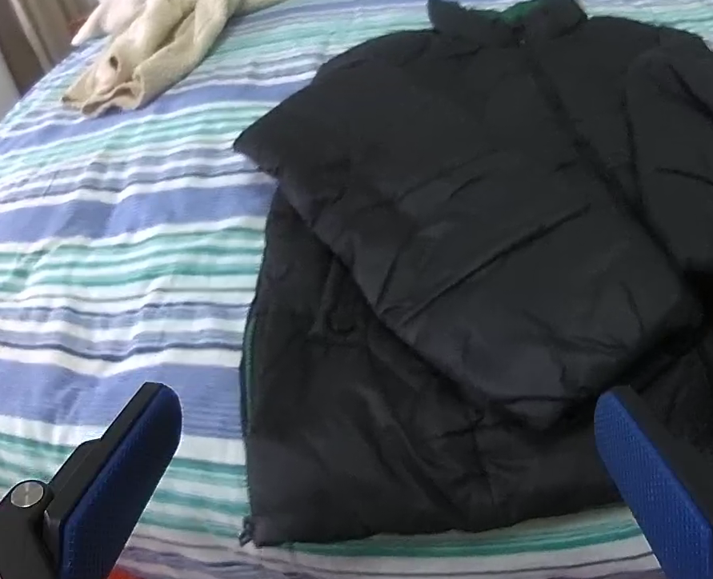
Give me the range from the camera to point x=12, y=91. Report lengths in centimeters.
169.9 centimeters
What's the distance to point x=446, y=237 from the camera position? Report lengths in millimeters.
286 millimeters
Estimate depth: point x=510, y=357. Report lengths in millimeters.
219 millimeters
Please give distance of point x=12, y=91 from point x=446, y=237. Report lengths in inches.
89.8 inches
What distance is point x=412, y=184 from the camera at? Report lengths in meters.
0.329 meters
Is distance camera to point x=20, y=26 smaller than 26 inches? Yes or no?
no
